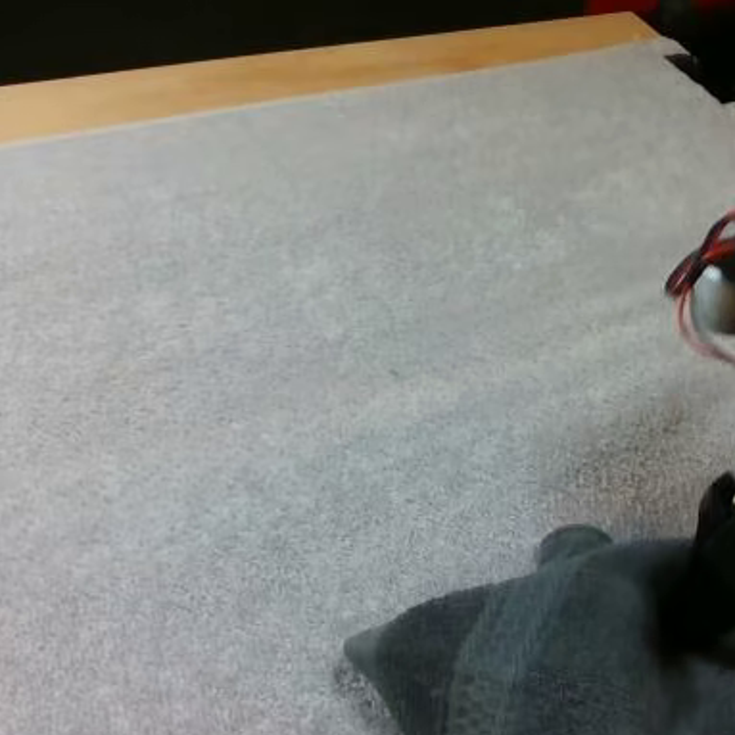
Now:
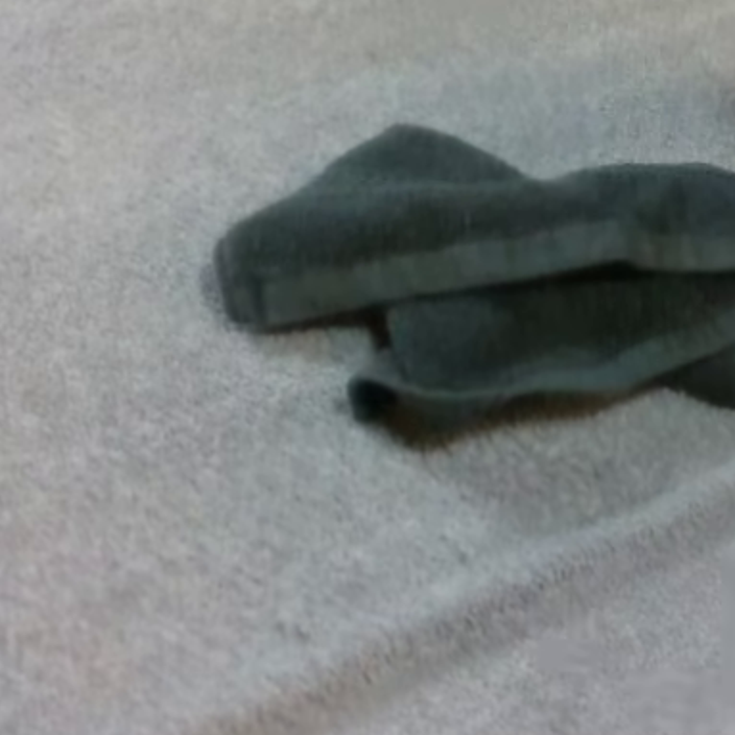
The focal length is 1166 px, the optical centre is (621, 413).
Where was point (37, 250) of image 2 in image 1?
[84, 590]
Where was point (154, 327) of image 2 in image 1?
[192, 656]
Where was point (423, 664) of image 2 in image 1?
out of view
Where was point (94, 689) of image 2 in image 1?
out of view
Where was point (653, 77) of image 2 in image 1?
[653, 368]
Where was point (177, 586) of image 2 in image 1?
out of view
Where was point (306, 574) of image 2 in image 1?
out of view
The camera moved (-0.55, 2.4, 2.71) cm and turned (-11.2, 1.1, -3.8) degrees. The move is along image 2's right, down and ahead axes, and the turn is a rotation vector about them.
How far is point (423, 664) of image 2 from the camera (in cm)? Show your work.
Same point in image 1: out of view, so can't triangulate
Estimated depth ≈ 39.9 cm
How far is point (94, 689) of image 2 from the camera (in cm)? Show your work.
Same point in image 1: out of view, so can't triangulate
Estimated depth ≈ 36.2 cm
